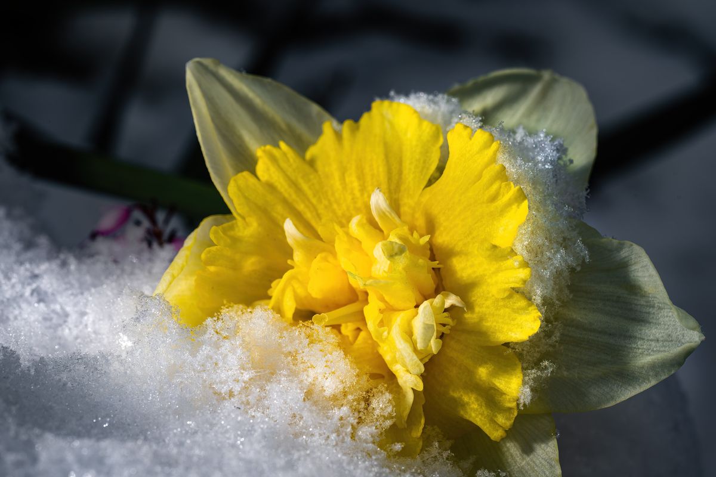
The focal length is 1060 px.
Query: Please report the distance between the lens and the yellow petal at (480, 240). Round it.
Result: 13 centimeters or so.
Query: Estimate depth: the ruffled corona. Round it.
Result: That's 13 centimeters.
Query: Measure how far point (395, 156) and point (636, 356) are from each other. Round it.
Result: 4 centimeters
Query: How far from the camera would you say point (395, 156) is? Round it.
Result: 14 centimeters from the camera.
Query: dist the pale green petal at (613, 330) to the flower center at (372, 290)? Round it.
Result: I get 3 centimeters.
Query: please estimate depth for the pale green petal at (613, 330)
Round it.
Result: Around 13 centimeters.
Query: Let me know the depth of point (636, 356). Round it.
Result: Roughly 13 centimeters from the viewpoint.
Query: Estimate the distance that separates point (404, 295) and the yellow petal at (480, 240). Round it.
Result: 1 centimeter or so.
